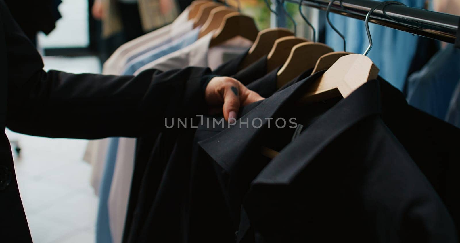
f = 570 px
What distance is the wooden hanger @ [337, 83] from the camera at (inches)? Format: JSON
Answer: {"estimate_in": 36.7}
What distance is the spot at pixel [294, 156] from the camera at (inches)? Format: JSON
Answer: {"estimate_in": 31.9}
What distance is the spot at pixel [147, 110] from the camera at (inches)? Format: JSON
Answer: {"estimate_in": 45.1}
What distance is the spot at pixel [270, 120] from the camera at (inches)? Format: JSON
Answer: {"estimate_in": 35.7}
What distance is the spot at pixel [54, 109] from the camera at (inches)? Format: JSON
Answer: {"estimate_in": 44.8}
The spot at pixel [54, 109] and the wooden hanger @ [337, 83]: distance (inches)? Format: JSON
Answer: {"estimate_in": 22.4}
